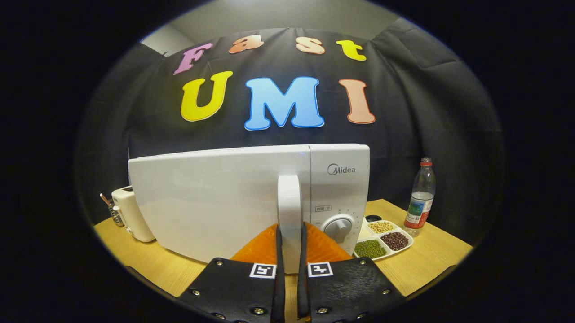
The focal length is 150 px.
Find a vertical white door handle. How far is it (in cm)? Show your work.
Location: (289, 197)
Opposite edges: (278, 225), (302, 223)
Apparent size = √((302 - 278)² + (225 - 223)²) = 24 px
Actual size ≈ 2.0 cm
Distance = focal length × actual size / apparent size = 150 × 2.0 / 24 = 12.5 cm
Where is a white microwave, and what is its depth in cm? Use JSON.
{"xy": [215, 197], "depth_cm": 14.0}
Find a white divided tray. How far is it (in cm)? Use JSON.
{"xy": [383, 240], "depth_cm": 24.2}
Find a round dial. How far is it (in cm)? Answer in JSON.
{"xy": [338, 227], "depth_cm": 14.6}
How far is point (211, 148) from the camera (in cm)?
56.6
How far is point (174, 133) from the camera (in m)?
0.544
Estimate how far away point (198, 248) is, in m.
0.157
